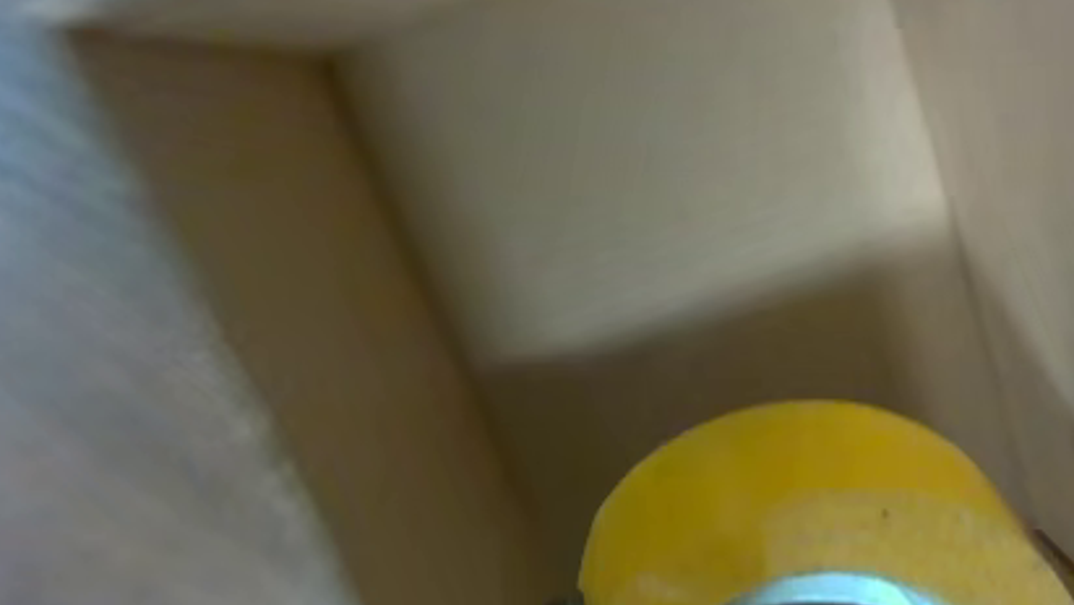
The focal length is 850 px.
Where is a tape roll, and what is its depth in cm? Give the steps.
Pixel: (804, 491)
Endpoints: (587, 601), (1070, 601)
Size in the image = 1070 - 587 = 483 px
True size: about 5.1 cm
Distance from the camera = focal length * true size / size in the image = 850 * 5.1 / 483 = 9.0 cm
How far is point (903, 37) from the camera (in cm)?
20.3
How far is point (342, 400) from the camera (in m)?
0.14
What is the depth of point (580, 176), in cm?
20.9
